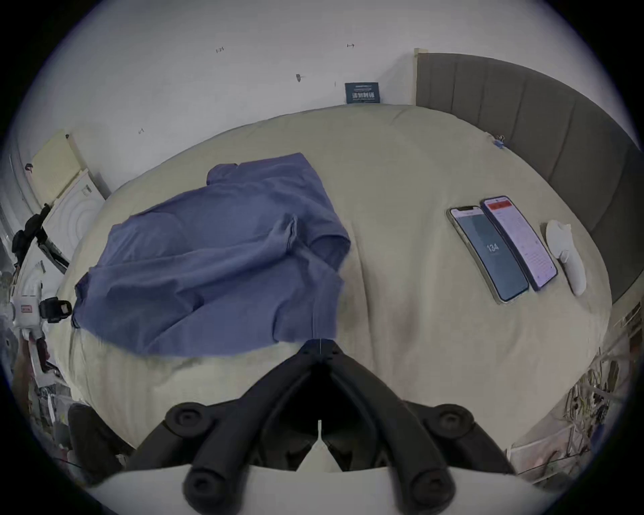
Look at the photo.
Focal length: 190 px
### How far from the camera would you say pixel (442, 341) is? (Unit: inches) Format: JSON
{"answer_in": 5.4}

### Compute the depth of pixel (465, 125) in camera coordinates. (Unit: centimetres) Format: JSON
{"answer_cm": 38.7}

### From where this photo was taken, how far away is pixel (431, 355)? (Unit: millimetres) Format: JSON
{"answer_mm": 133}

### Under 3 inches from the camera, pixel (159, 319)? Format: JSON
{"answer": false}

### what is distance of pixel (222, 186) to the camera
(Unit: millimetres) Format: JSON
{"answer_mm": 295}

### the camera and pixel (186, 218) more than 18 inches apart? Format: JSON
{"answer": false}

